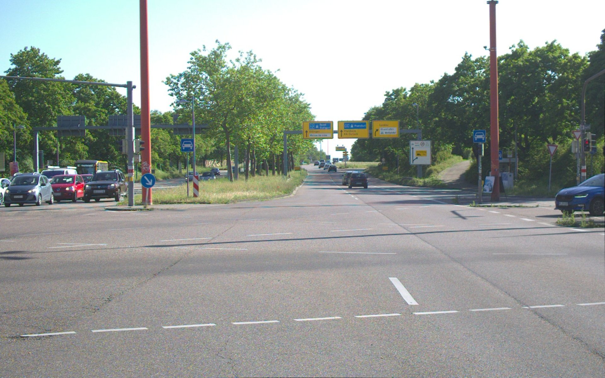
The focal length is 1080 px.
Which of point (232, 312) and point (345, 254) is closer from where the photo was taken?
point (232, 312)

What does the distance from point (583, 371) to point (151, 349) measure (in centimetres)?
370

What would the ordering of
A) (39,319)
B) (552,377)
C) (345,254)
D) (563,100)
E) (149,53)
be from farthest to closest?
(563,100) → (149,53) → (345,254) → (39,319) → (552,377)

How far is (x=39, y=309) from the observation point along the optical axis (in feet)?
39.9

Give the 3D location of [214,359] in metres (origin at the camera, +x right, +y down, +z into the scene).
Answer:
(-0.72, 1.45, 9.04)

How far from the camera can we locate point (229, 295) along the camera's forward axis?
13348mm

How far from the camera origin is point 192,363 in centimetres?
879

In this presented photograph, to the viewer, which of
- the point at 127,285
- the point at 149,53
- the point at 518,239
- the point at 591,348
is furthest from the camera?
the point at 149,53

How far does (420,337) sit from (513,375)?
1838 mm

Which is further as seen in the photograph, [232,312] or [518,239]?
[518,239]

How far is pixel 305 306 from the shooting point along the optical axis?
12.5 metres

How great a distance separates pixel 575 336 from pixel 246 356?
3268mm

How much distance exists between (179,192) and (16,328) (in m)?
41.4

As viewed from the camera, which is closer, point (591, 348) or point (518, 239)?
point (591, 348)

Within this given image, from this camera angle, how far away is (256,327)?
10925 mm

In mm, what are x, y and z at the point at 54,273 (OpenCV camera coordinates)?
(-3674, 1315, 16162)

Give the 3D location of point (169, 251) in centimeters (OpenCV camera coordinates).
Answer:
(-249, 125, 2045)

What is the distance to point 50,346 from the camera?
32.2ft

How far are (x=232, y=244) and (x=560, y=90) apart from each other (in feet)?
177

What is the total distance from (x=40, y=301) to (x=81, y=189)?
45028 mm

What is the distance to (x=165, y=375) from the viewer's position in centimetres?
841

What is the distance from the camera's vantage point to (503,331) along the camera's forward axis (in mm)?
10765

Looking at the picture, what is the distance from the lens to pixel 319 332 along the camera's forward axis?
10.5 metres
